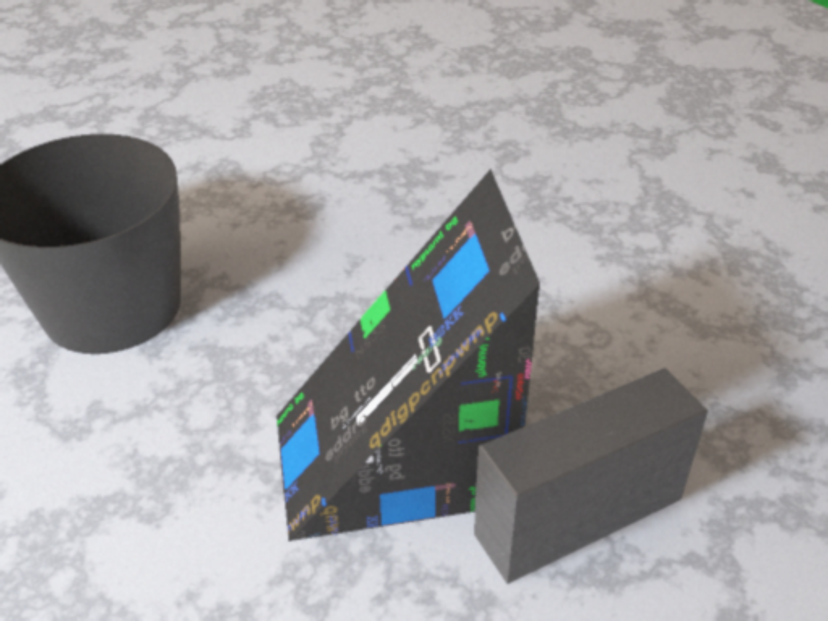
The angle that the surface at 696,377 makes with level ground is 0°.
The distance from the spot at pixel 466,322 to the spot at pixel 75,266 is 22 cm.
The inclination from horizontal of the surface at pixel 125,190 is 82°.
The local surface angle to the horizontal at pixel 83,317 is 81°.
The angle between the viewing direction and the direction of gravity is 48°.
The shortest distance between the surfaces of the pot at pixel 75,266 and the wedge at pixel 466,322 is 10 cm.
